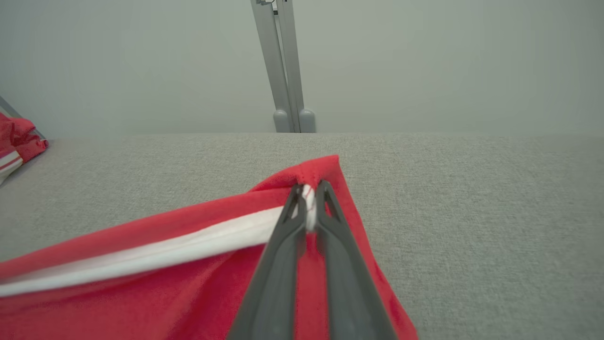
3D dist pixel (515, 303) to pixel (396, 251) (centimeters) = 7.7
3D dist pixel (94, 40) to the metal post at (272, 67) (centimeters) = 44.8
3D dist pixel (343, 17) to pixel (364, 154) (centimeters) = 31.5
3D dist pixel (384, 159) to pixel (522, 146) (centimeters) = 15.5
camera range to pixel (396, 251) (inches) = 6.8
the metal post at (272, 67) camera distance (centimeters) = 52.0
